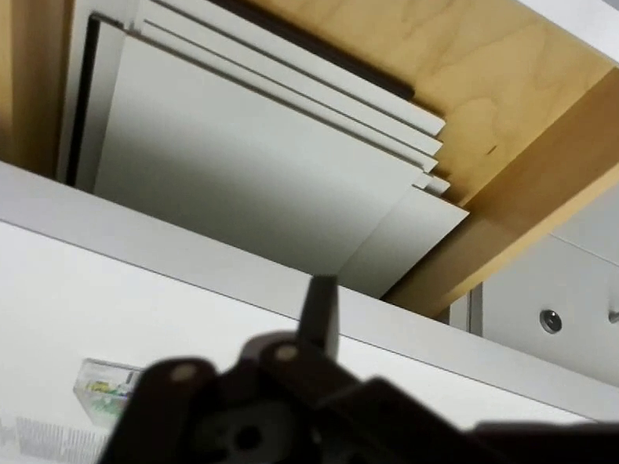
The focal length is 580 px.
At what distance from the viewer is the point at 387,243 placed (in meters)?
0.540

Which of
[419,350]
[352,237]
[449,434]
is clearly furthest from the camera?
[352,237]

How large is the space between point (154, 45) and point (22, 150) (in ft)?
0.383

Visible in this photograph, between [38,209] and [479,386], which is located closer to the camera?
[38,209]

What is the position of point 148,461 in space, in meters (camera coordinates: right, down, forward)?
(-0.024, 0.034, 0.089)

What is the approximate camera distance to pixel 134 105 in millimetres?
460

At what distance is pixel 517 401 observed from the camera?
443 millimetres

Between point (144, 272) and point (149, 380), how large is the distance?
28.6cm

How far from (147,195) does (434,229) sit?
261 mm

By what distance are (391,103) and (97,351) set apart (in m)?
0.307

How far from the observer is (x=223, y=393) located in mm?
114

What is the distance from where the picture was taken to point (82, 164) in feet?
1.717

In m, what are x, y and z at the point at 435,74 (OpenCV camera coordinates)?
(0.093, -0.118, 0.420)

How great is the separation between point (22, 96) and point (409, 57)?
0.259 meters

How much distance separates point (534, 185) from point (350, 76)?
0.526 feet

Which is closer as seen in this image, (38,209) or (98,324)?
(38,209)

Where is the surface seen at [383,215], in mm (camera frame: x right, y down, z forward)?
(66, -15, 511)

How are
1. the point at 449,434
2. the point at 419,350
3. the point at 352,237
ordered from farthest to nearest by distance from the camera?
the point at 352,237 > the point at 419,350 > the point at 449,434

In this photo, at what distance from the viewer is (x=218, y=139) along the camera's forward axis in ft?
1.554

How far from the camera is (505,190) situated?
0.459m

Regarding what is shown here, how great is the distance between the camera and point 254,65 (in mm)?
433

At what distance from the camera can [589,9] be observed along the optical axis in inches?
9.31

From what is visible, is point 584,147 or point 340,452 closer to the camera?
point 340,452
